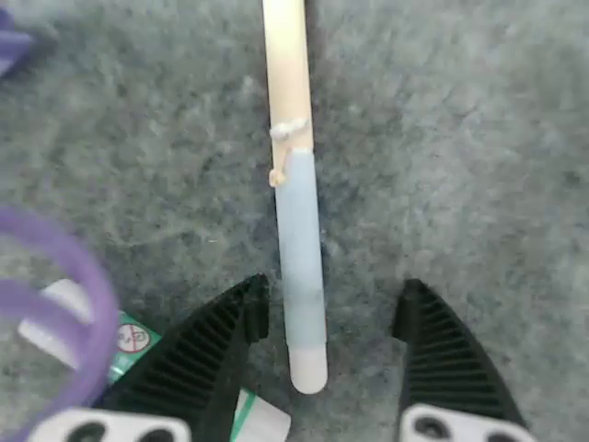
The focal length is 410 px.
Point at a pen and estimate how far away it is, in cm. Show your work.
Pixel: (299, 231)
Edge pixels: (275, 197), (317, 195)
Apparent size = sqrt((317 - 275)**2 + (197 - 195)**2) = 42 px
True size ~ 1.3 cm
Depth = focal length * true size / apparent size = 410 * 1.3 / 42 = 12.7 cm
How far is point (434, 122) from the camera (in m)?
0.135
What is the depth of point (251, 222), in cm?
13.7
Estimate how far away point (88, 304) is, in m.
0.125
